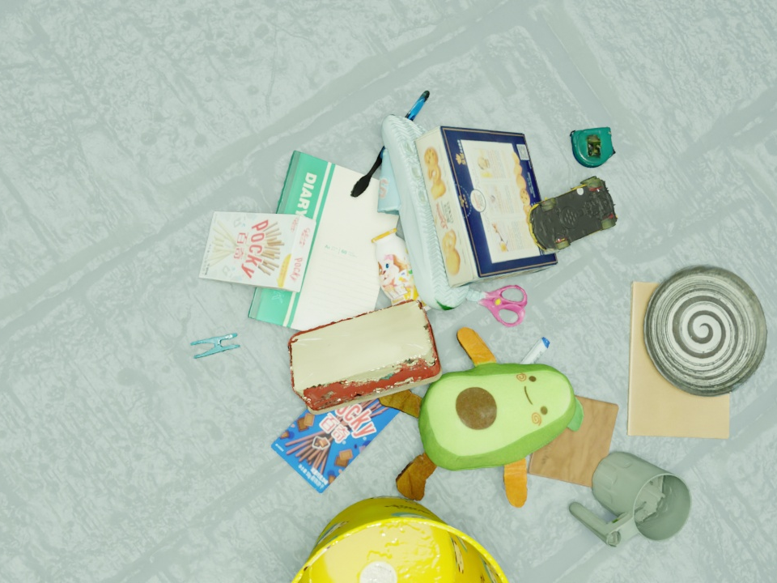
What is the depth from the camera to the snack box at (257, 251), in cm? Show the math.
Opposite edges: (206, 240), (308, 255)
Physical span across the view ≈ 12.0 cm
Apparent span = √((308 - 206)² + (255 - 240)²) = 103 px
Focal length ≈ 740 px
Distance = focal length · physical span / apparent span = 740 · 12.0 / 103 = 86.2 cm
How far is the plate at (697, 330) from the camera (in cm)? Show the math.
Opposite edges: (705, 265), (705, 396)
Physical span across the view ≈ 17.7 cm
Apparent span = 396 - 265 = 131 px
Distance = focal length · physical span / apparent span = 740 · 17.7 / 131 = 100.0 cm
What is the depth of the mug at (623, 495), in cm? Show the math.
Opposite edges: (596, 467), (682, 528)
Physical span across the view ≈ 13.1 cm
Apparent span = √((682 - 596)² + (528 - 467)²) = 105 px
Distance = focal length · physical span / apparent span = 740 · 13.1 / 105 = 92.3 cm
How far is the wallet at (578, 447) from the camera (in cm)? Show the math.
Opposite edges: (581, 396), (562, 481)
Physical span across the view ≈ 11.4 cm
Apparent span = √((581 - 562)² + (481 - 396)²) = 87 px
Distance = focal length · physical span / apparent span = 740 · 11.4 / 87 = 97.0 cm
